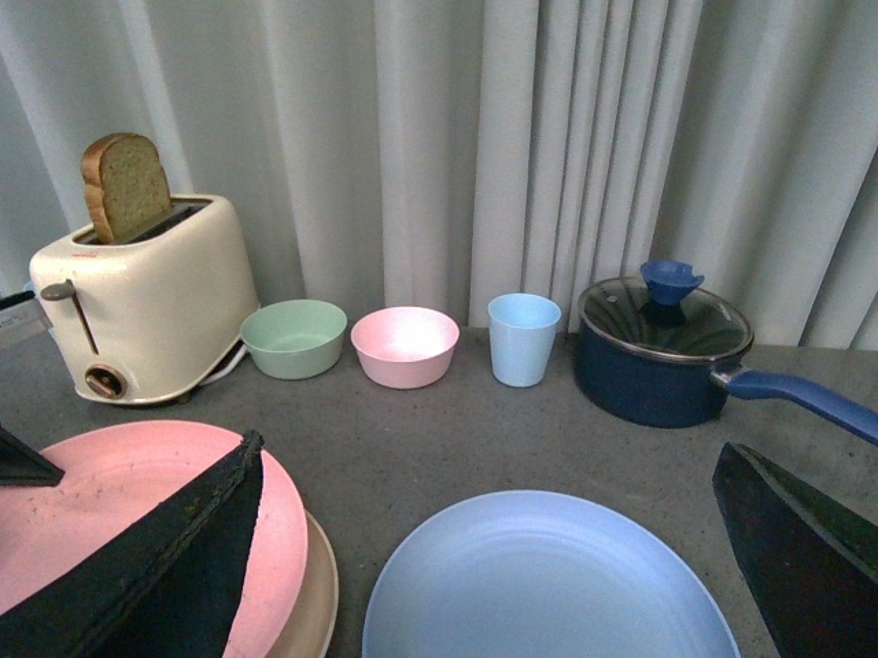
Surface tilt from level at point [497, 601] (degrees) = 2
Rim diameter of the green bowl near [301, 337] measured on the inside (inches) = 4
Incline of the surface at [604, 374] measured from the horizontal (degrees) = 87
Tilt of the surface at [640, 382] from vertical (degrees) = 3
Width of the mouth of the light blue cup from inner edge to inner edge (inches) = 3
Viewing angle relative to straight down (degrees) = 60
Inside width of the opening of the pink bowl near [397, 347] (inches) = 4
